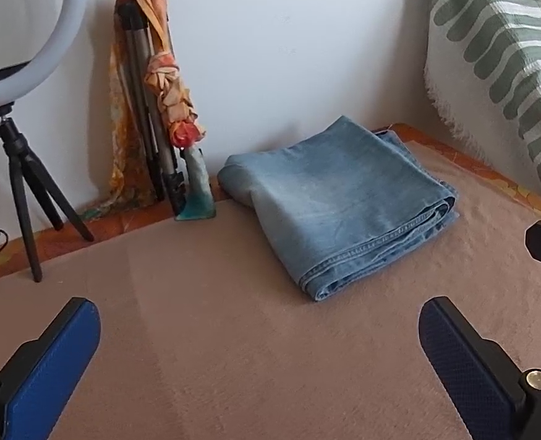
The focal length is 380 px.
(1) If you measured straight from the point at (x=159, y=94) to the point at (x=95, y=91) with a ruler, what would you get? A rough figure will do.
Solution: Looks like 12 cm.
(2) If you measured straight from the point at (x=462, y=241) to the point at (x=238, y=288) with a ruler, what would you get? A rough figure will do.
Solution: Looks like 28 cm.
(3) If you measured straight from the point at (x=325, y=307) to the point at (x=143, y=130) with a ruler, what would you get? A rough figure will do.
Solution: Looks like 32 cm.
(4) The point at (x=238, y=288) or the point at (x=143, y=130): which one is farther away from the camera?
Solution: The point at (x=143, y=130), I'd say.
(5) Please report the distance between the lens and the point at (x=95, y=91). A rough figure will do.
Solution: 46 cm, roughly.
